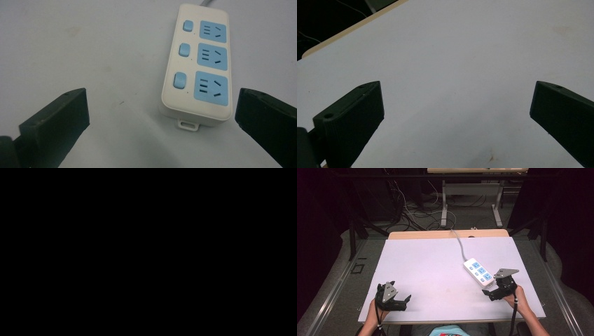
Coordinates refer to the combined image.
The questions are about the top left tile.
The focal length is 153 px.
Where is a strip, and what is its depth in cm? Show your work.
Pixel: (195, 66)
Edge pixels: (166, 66), (230, 64)
Size in the image = √((230 − 166)² + (66 − 64)²) = 64 px
Physical size ≈ 7.3 cm
Depth = focal length × physical size ÷ size in the image = 153 × 7.3 ÷ 64 = 17.5 cm
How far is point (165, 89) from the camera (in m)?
0.153
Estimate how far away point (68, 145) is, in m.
0.074
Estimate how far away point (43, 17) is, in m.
0.235
